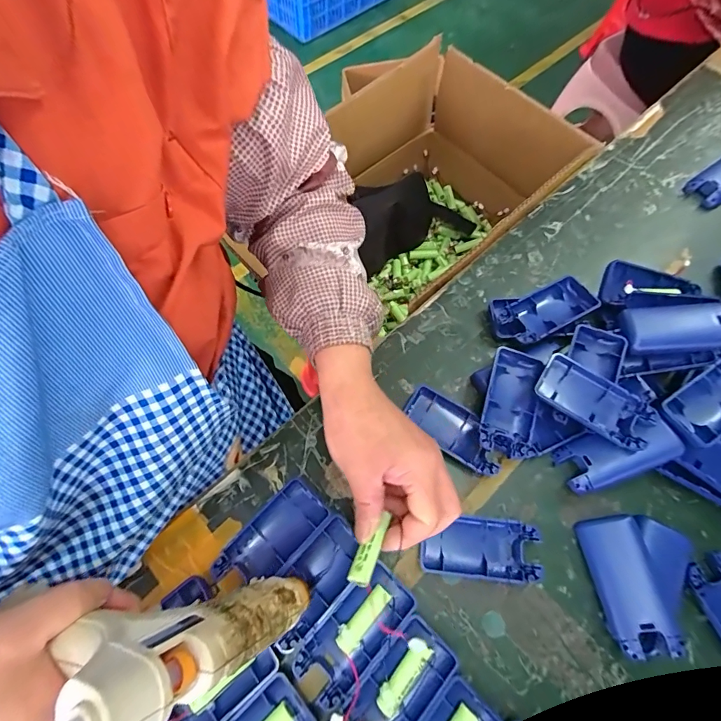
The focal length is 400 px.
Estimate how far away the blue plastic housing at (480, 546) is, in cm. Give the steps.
Edge pixels: (419, 555), (541, 567)
Physical span ≈ 9.7 cm
Span in the image = √((541 - 419)² + (567 - 555)²) = 123 px
Depth = focal length · physical span / span in the image = 400 · 9.7 / 123 = 31.5 cm
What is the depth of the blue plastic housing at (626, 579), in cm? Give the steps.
Edge pixels: (632, 515), (632, 659)
Physical span ≈ 10.8 cm
Span in the image = 659 - 515 = 144 px
Depth = focal length · physical span / span in the image = 400 · 10.8 / 144 = 30.0 cm
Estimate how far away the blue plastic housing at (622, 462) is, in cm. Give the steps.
Edge pixels: (567, 484), (681, 440)
Physical span ≈ 9.9 cm
Span in the image = √((681 - 567)² + (484 - 440)²) = 122 px
Depth = focal length · physical span / span in the image = 400 · 9.9 / 122 = 32.5 cm
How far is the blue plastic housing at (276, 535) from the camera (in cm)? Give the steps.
Edge pixels: (307, 485), (215, 579)
Physical span ≈ 10.4 cm
Span in the image = √((307 - 215)² + (579 - 485)²) = 132 px
Depth = focal length · physical span / span in the image = 400 · 10.4 / 132 = 31.5 cm
